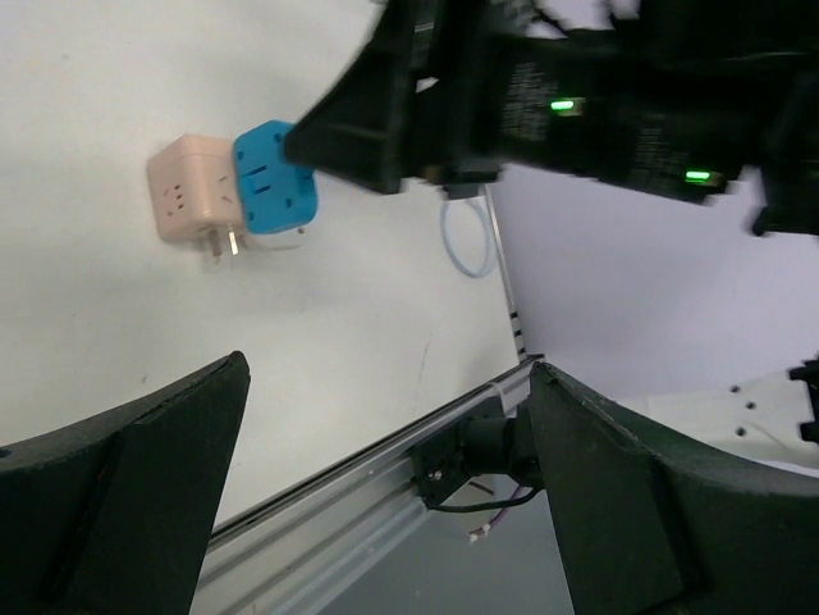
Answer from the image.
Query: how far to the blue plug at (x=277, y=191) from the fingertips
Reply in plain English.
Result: Something like 19.9 cm.
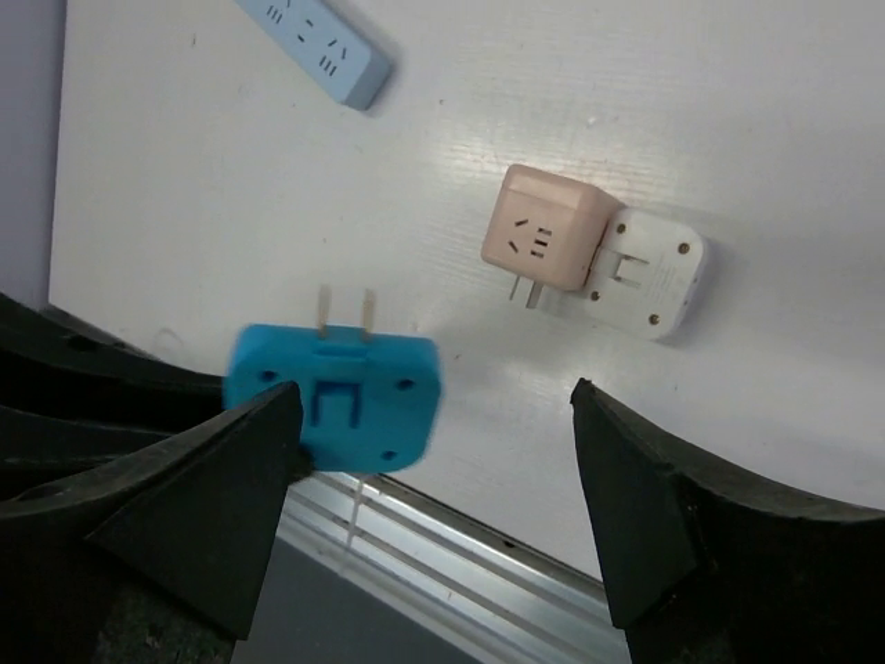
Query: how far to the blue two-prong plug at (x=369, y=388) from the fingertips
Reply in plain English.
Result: Something like 2.5 cm.
